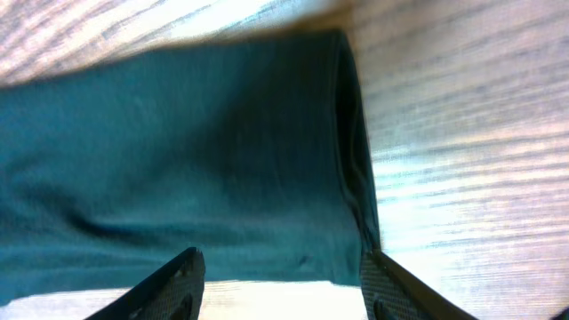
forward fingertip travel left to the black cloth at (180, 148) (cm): 6.9
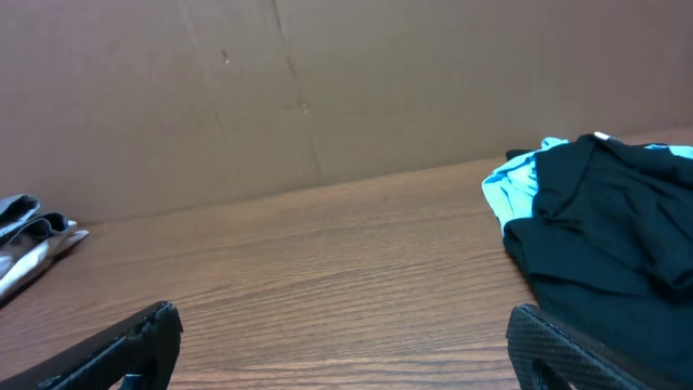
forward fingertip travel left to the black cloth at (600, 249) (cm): 20.1
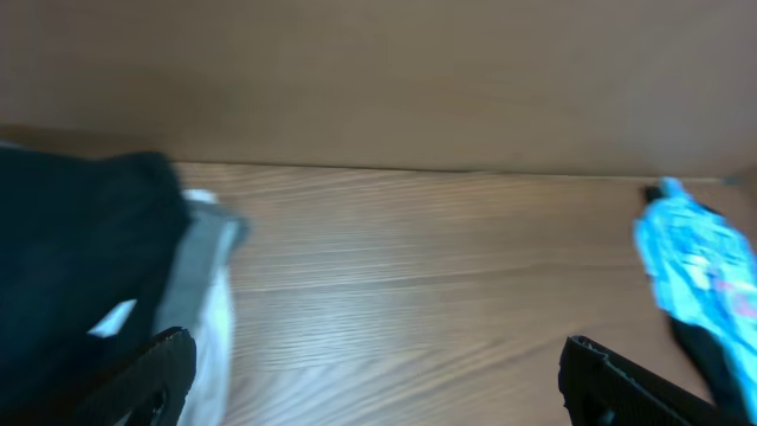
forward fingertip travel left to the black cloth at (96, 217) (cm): 18.1
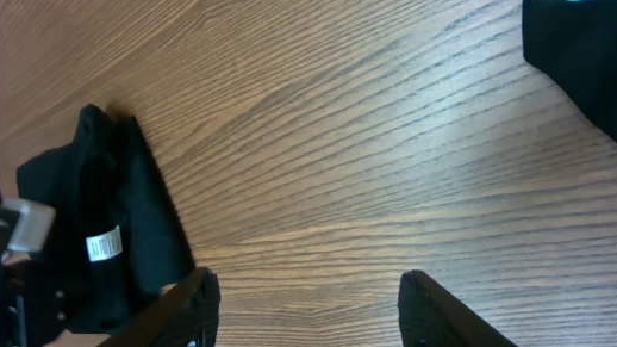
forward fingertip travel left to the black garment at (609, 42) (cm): 13.7
